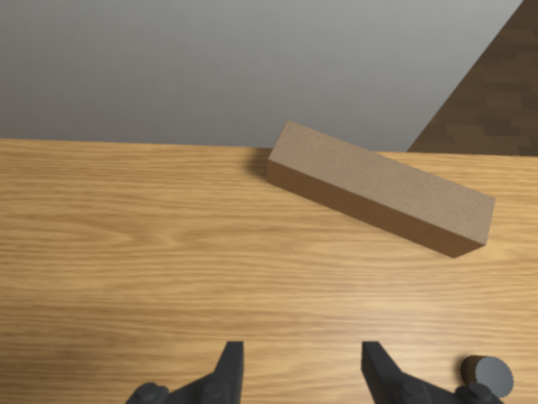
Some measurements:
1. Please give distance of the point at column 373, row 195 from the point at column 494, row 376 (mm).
Approx. 186 mm
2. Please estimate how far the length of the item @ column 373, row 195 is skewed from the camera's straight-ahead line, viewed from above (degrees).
Approx. 69 deg
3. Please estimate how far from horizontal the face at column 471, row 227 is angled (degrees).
Approx. 0 deg
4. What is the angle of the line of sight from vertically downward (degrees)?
Approx. 22 deg
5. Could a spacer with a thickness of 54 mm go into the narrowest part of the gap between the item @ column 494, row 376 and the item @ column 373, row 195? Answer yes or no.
Yes
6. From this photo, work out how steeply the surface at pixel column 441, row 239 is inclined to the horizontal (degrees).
Approx. 90 deg
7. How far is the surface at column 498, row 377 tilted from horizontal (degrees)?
Approx. 0 deg
